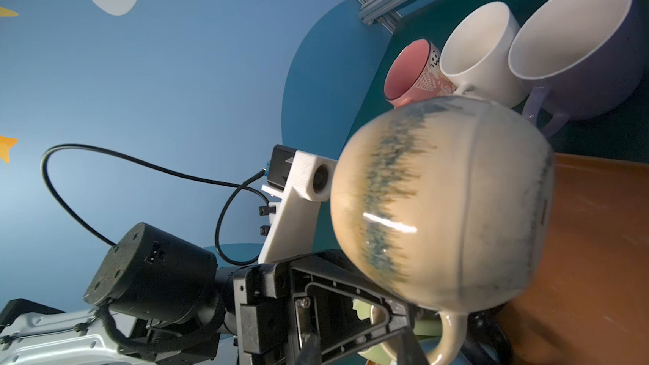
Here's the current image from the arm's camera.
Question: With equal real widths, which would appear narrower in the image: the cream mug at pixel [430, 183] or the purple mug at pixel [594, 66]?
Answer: The purple mug.

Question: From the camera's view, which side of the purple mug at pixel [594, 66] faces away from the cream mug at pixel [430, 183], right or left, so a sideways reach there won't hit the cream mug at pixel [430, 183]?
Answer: Right.

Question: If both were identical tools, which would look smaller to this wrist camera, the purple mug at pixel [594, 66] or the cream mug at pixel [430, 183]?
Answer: The purple mug.

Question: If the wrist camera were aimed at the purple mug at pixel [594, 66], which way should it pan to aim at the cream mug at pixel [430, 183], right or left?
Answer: Left.

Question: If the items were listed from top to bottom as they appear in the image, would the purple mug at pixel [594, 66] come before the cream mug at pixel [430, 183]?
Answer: Yes.

